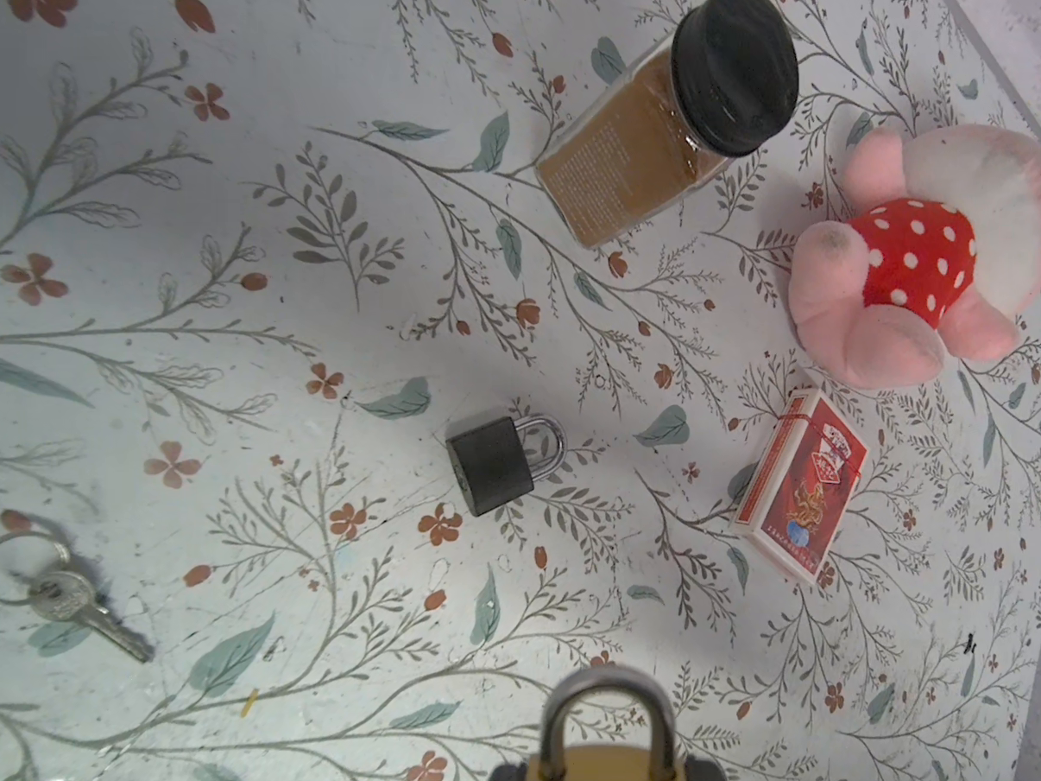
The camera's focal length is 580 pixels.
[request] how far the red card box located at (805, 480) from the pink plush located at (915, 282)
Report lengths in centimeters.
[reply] Approximately 11.0 centimeters.
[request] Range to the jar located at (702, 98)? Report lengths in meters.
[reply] Approximately 0.177 meters.
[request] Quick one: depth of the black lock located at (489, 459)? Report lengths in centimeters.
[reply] Approximately 23.9 centimeters.
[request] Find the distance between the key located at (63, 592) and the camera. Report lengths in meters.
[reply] Approximately 0.180 meters.
